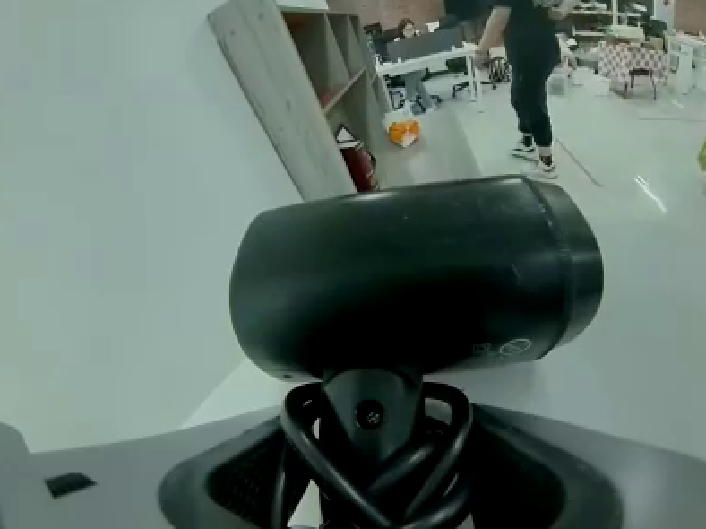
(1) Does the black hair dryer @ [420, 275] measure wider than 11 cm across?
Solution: no
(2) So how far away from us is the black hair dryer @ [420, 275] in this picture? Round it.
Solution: ~0.07 m
